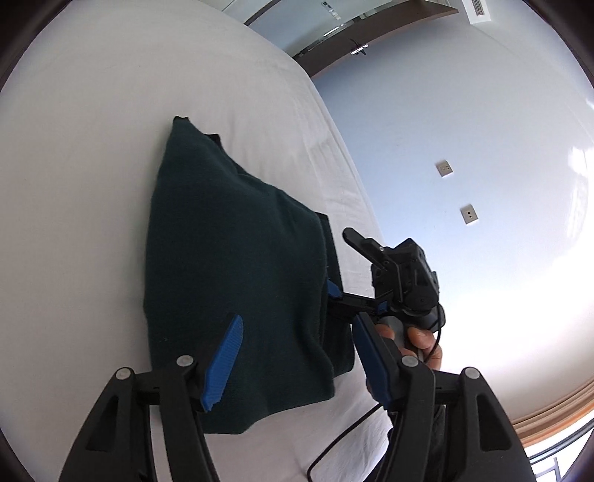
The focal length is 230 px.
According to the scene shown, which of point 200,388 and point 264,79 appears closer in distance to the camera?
point 200,388

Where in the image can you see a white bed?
(93, 185)

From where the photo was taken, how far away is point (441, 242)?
1.194 metres

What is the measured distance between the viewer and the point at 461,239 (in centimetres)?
112.0

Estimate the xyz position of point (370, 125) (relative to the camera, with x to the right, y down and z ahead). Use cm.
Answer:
(54.1, -94.7, 140.8)

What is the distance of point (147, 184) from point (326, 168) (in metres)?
0.430

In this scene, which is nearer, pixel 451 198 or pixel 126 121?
pixel 126 121

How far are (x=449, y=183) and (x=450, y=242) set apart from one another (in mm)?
374

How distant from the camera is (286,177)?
14.80 inches

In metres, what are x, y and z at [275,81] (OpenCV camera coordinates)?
(-0.063, -0.518, 0.532)

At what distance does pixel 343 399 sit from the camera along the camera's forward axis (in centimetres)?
29.5

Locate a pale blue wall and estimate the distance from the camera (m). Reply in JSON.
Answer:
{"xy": [464, 122], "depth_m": 1.023}

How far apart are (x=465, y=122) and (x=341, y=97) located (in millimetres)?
992

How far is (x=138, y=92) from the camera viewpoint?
18.2 cm

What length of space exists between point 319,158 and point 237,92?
25.1cm

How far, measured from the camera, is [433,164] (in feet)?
3.907

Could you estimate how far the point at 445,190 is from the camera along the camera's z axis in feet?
3.811

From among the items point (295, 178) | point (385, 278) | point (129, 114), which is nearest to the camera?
point (129, 114)

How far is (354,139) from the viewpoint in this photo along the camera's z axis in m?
1.489
